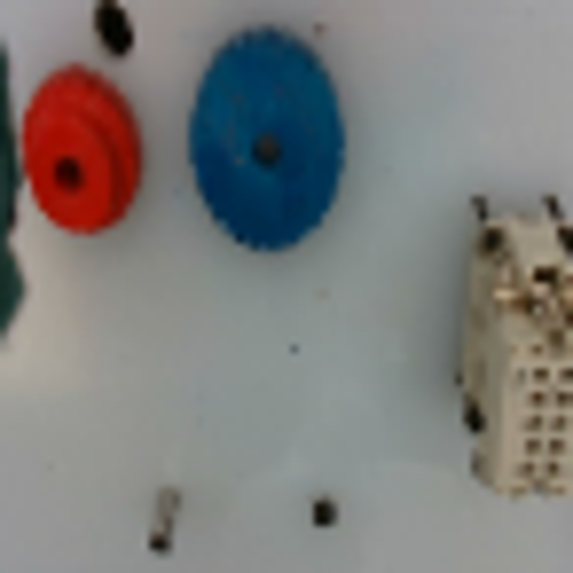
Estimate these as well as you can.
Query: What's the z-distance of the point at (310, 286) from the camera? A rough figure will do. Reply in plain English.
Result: Approximately 0.29 m.
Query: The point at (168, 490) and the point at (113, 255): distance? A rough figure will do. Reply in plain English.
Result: Somewhere around 0.15 m.
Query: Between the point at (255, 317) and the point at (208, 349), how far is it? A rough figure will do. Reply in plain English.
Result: Looks like 0.03 m.
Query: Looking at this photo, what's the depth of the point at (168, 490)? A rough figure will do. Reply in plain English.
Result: I'd estimate 0.36 m.
